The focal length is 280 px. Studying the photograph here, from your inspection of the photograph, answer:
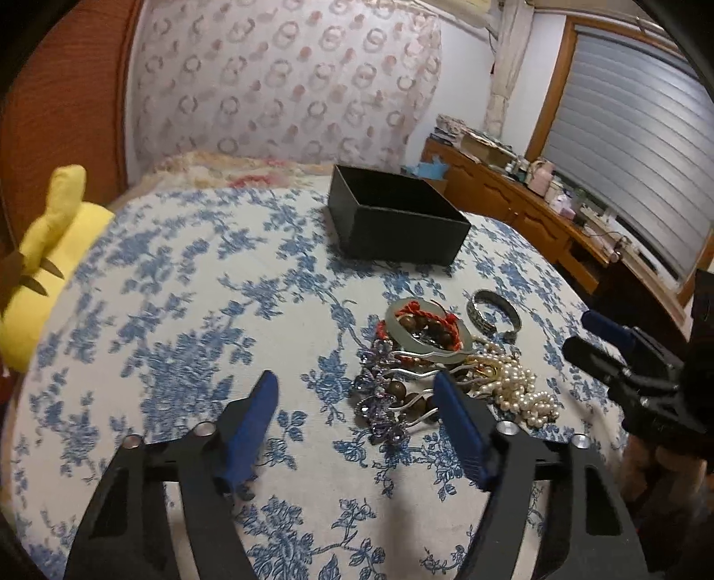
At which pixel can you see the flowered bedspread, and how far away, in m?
(179,312), 0.170 m

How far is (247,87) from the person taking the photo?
134.6 cm

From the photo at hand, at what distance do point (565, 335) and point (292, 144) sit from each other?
209.0 cm

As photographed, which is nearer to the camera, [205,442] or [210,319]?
[205,442]

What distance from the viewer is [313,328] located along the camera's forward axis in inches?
7.53

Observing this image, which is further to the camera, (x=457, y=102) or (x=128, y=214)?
(x=457, y=102)

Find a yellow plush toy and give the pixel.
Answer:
(48,250)

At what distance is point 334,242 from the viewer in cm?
27.6

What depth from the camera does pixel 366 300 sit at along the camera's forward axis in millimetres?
226

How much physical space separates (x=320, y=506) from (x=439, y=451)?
0.254 feet

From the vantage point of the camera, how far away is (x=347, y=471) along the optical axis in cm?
12.6

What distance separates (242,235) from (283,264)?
0.064 metres

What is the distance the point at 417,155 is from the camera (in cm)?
209.4

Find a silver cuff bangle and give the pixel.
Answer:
(492, 312)

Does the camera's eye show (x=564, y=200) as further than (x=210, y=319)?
Yes

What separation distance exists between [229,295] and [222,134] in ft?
6.592

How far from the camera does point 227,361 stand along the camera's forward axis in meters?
0.155

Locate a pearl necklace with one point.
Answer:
(522, 388)

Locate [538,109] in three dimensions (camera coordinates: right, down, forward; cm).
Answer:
(134.2, -143.2, 130.5)

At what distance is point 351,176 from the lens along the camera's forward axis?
315mm

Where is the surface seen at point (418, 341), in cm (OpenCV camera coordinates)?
(4.0, 2.4, 17.4)

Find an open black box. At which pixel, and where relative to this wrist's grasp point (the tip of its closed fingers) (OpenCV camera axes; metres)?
(393, 219), offset (0.033, -0.110, 0.106)

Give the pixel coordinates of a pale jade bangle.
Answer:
(429, 330)
